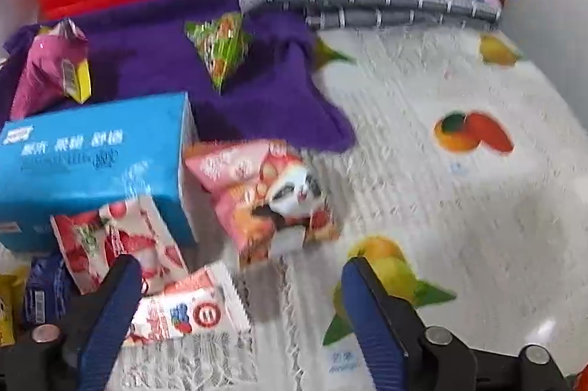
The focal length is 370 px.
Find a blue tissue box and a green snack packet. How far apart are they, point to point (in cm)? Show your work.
Blue tissue box: at (82, 158), depth ~ 21.0 cm
Green snack packet: at (221, 41), depth ~ 30.3 cm
Gap in the image plane ~ 13.1 cm
Depth gap = 30.3 - 21.0 = 9.3 cm
Straight-line distance = sqrt(gap in the image plane**2 + depth gap**2) = sqrt(13.1**2 + 9.3**2) = 16.1 cm
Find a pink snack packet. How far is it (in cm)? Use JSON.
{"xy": [92, 239], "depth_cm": 19.4}
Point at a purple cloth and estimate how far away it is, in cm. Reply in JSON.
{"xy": [142, 51], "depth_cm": 38.1}
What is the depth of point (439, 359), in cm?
6.3
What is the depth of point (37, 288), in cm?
20.2
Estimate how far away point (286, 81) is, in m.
0.279
